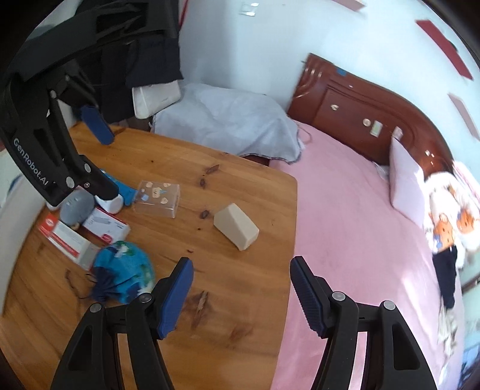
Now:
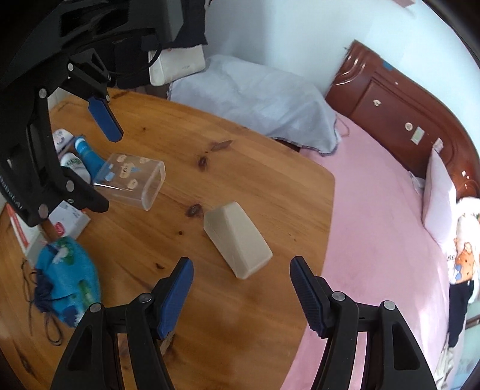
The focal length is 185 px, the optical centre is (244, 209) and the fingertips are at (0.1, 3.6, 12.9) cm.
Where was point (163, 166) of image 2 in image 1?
[179, 188]
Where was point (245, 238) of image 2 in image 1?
[243, 225]
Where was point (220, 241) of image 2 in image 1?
[227, 230]
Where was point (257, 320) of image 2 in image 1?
[258, 275]
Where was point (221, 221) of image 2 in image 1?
[227, 216]
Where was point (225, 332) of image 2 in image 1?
[239, 286]
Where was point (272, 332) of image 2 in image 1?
[270, 282]
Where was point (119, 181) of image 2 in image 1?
[153, 200]
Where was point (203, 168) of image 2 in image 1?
[204, 186]
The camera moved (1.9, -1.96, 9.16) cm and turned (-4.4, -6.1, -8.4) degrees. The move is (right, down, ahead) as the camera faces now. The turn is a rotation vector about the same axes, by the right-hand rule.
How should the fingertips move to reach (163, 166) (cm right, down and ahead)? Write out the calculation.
Same point in image 1: (179, 188)
Lens distortion: too large to triangulate
Depth ≈ 15.6 cm
Right of the camera ≈ -7.5 cm
Down from the camera ≈ -3.9 cm
Offset = (right, down, depth) - fingertips = (-7.5, -3.9, 15.6) - (0.1, 3.6, 12.9) = (-7.6, -7.5, 2.7) cm
Would closing now pinch that exact spot? no
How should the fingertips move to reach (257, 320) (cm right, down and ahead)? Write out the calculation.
Same point in image 1: (258, 275)
Lens distortion: too large to triangulate
Depth ≈ 12.5 cm
Right of the camera ≈ 1.0 cm
Down from the camera ≈ 8.7 cm
Offset = (right, down, depth) - fingertips = (1.0, 8.7, 12.5) - (0.1, 3.6, 12.9) = (0.9, 5.1, -0.4) cm
Would closing now pinch that exact spot? no
